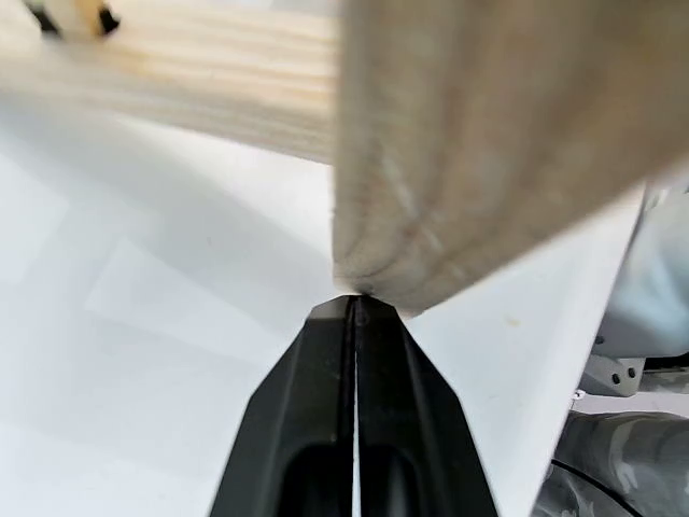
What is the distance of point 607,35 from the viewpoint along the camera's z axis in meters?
0.041

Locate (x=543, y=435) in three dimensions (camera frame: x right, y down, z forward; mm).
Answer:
(91, 72, 154)

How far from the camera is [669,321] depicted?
7.77 inches

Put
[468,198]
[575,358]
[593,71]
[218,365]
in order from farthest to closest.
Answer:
[575,358] → [218,365] → [468,198] → [593,71]

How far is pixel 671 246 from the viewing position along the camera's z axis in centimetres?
18.5

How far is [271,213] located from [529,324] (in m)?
0.144

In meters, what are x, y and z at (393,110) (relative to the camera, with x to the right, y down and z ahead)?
(0.008, -0.032, 0.060)

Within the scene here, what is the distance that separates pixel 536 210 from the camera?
63 mm

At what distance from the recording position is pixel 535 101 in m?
0.050

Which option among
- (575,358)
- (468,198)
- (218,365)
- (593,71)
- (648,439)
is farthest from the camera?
(648,439)

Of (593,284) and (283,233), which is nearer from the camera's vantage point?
(283,233)

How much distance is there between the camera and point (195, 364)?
0.138 metres

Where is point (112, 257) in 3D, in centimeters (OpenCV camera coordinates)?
(-10.5, -1.1, 14.3)

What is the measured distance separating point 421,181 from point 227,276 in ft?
0.367

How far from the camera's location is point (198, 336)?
14.2 cm

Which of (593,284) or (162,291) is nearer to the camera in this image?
(162,291)

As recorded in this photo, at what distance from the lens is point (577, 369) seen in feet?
0.551

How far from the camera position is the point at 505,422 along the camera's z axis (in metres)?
0.153

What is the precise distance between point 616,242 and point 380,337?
20.5 cm

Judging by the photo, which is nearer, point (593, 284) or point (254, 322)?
point (254, 322)

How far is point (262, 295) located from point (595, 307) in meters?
0.180

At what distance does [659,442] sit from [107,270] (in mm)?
409

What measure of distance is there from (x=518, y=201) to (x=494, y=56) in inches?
1.00
